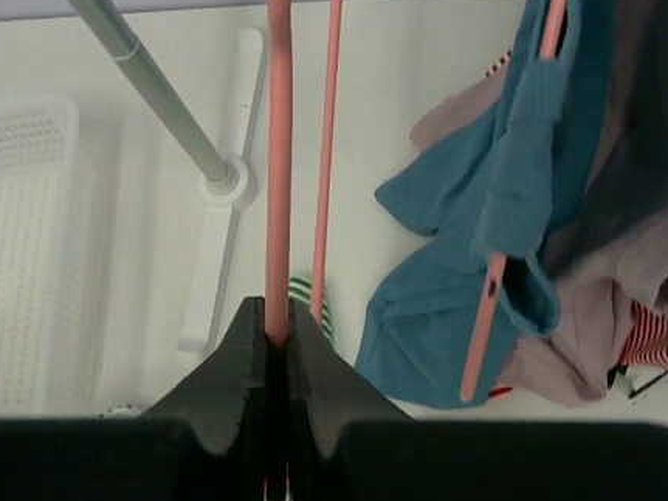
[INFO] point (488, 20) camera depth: 64.3 centimetres
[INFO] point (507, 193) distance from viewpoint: 21.0 centimetres
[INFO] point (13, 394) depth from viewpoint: 60.6 centimetres
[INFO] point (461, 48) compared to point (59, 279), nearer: point (59, 279)
